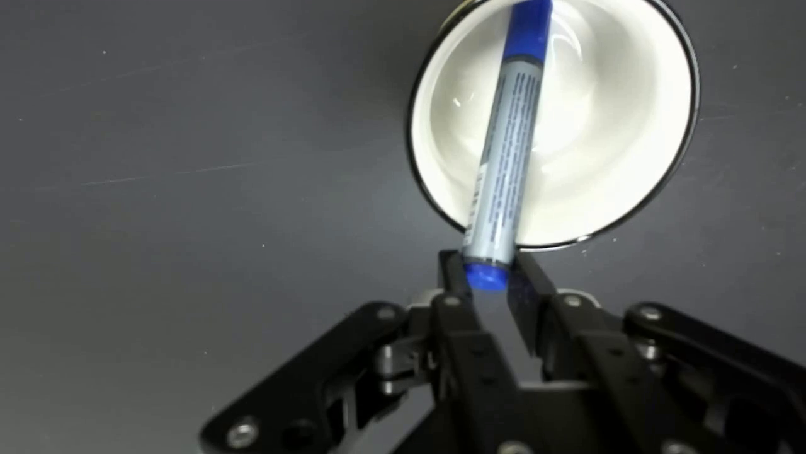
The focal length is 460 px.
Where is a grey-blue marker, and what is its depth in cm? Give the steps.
Position in the image: (506, 152)
Endpoints: (484, 139), (530, 147)
Apparent size = √((530 − 484)² + (147 − 139)²) = 47 px
Real size ≈ 1.6 cm
Distance from the camera = focal length × real size / apparent size = 460 × 1.6 / 47 = 15.7 cm
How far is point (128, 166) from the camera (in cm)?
26.7
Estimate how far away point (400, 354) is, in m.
0.117
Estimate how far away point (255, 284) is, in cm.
30.6
